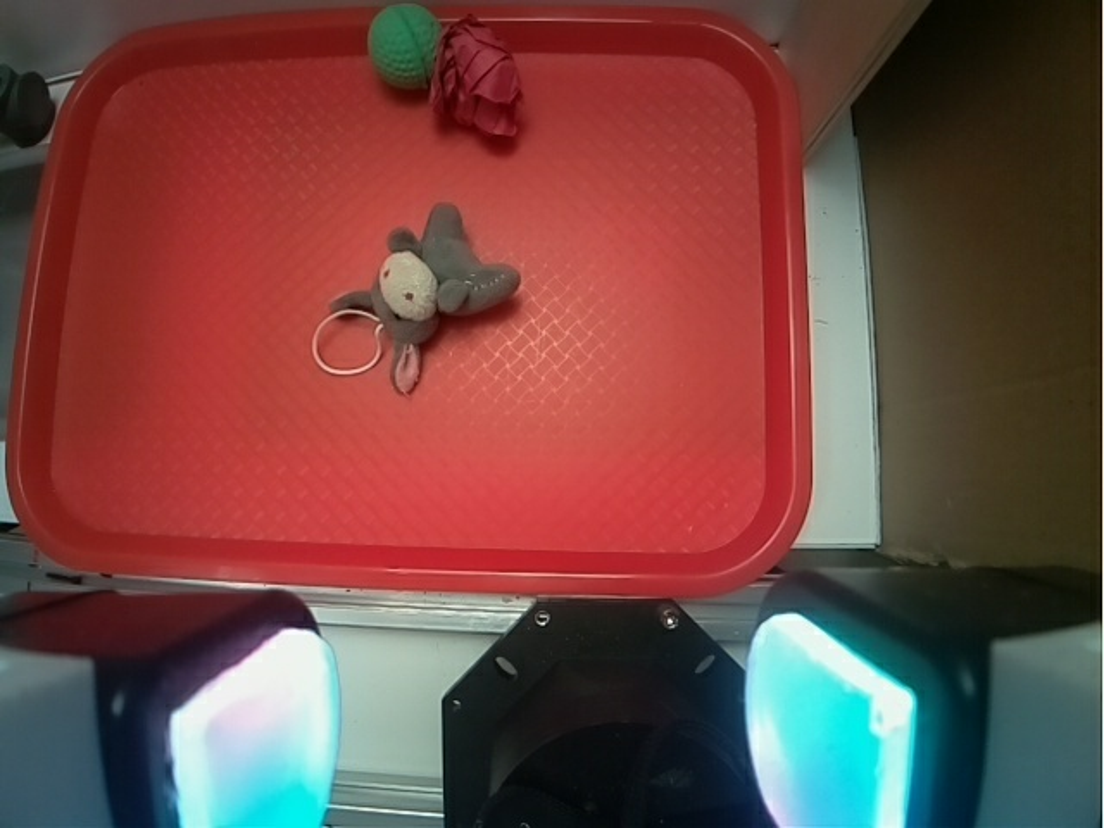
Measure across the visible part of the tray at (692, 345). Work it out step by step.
Actual size ≈ 25.7 cm
Opposite edges: (409, 588), (413, 100)
Size in pixels = √((413 - 409)² + (588 - 100)²) = 488 px
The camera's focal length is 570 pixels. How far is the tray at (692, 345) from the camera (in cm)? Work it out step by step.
Distance = focal length · actual size / size in pixels = 570 · 25.7 / 488 = 30.0 cm
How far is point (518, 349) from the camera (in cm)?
28.9
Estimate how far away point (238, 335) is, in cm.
29.2
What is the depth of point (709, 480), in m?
0.28
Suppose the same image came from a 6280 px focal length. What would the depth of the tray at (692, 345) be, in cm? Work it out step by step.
Distance = focal length · actual size / size in pixels = 6280 · 25.7 / 488 = 330.7 cm
